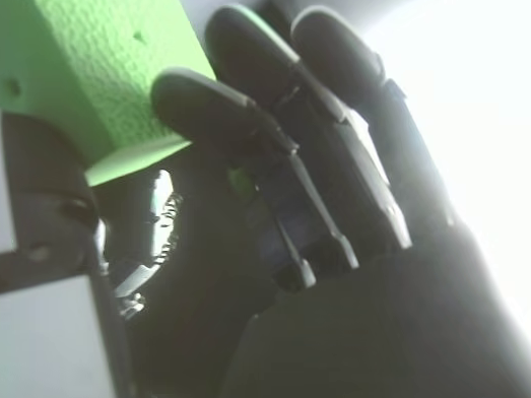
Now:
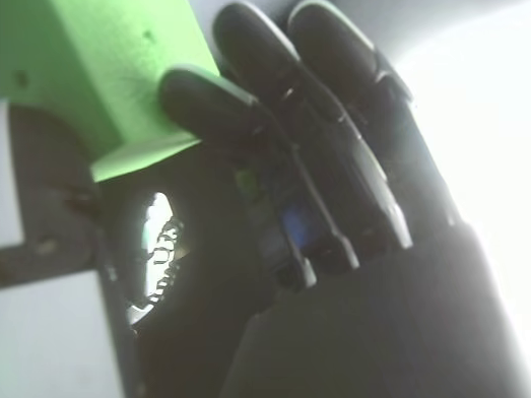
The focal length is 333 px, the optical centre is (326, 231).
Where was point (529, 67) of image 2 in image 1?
[451, 38]
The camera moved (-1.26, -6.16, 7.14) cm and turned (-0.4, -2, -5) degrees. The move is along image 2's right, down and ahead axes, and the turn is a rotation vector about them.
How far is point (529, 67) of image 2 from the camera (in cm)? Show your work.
Match in image 1: (451, 38)
Lens distortion: small
With the camera's turn undone = (451, 38) rotated by (0.4, 2, 5) degrees = (482, 44)
Parallax in x = 482 - 529 = -47 px
Pixels from centre = 482 - 326 = 156 px
Depth = (focal length · move right - pixels from centre · move ahead) / parallax = (333 · (-1.26) - 156 · 7.14) / (-47) = (-419.58 - 1113.84) / (-47) = -1533.42 / (-47) = 32.6 cm
